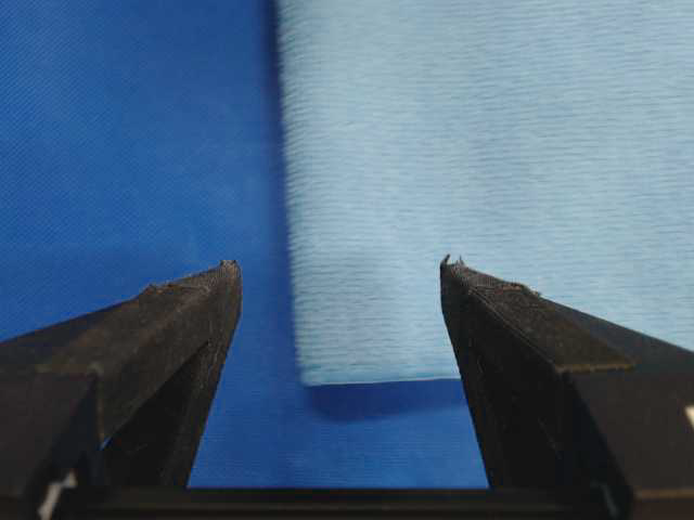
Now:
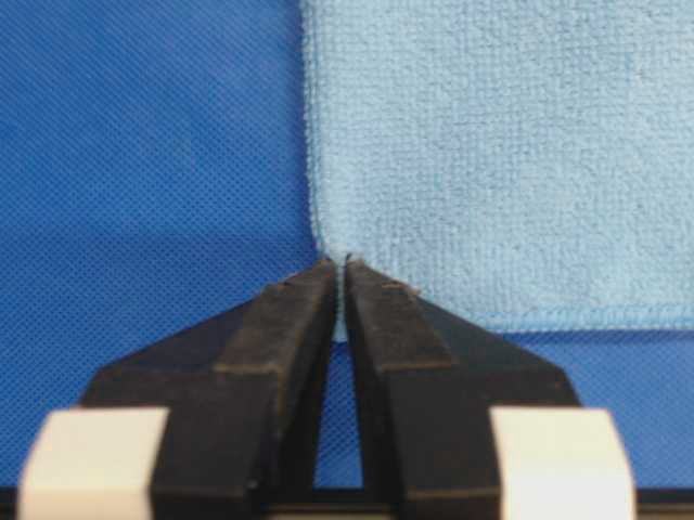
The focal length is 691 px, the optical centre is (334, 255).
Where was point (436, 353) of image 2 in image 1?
on the gripper
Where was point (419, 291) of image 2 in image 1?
moved
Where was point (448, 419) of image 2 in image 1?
on the gripper
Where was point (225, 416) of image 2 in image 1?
on the gripper
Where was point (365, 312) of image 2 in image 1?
on the gripper
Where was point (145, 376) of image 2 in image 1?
on the gripper
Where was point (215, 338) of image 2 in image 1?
on the gripper
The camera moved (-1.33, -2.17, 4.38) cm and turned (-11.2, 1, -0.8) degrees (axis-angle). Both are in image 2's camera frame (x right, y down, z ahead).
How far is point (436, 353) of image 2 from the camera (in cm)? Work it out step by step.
In image 1: it moves with the camera, so can't triangulate
Depth ≈ 9.7 cm
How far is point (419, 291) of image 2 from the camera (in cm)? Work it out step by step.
In image 1: it moved, so can't triangulate
Depth ≈ 15.9 cm
